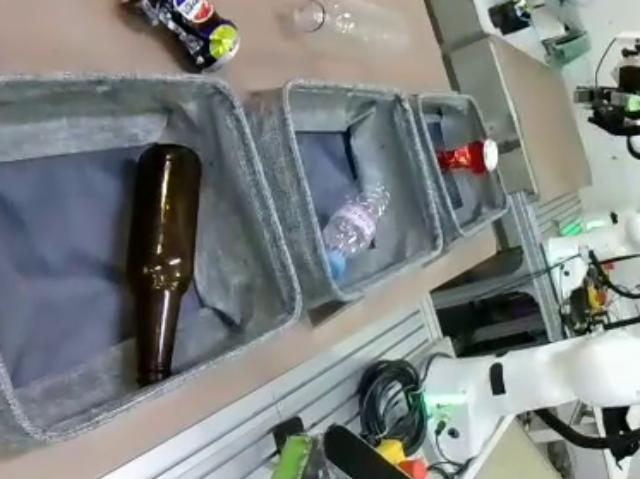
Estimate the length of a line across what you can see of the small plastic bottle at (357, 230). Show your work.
Actual size ≈ 5.1 cm
Endpoints: (337, 211), (369, 242)
Size in the image = √((369 - 337)² + (242 - 211)²) = 45 px
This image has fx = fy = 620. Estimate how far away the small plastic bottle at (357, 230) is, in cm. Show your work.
Depth = focal length × actual size / size in the image = 620 × 5.1 / 45 = 70.3 cm
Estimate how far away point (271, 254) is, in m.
0.537
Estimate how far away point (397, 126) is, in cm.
80.7
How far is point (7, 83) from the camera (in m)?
0.322
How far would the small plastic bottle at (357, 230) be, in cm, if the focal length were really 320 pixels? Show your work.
Depth = focal length × actual size / size in the image = 320 × 5.1 / 45 = 36.3 cm
